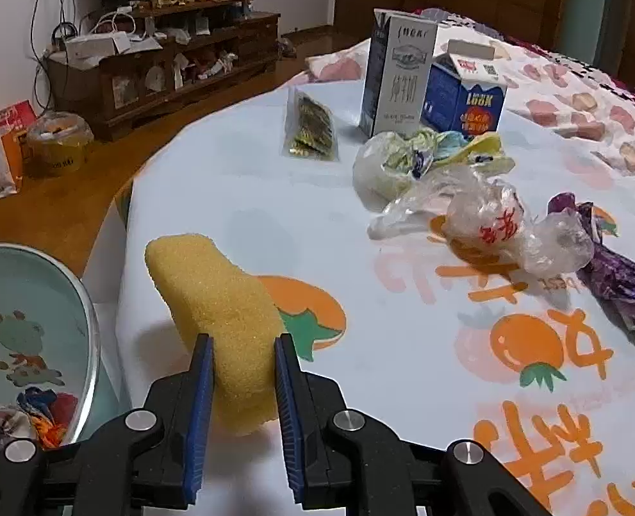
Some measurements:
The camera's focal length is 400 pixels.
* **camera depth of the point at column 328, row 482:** 6.6cm
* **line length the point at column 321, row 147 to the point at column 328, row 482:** 29.9cm
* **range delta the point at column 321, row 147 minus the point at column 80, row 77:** -103.8cm
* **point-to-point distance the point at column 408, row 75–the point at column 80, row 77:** 162.5cm
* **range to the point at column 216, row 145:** 32.2cm
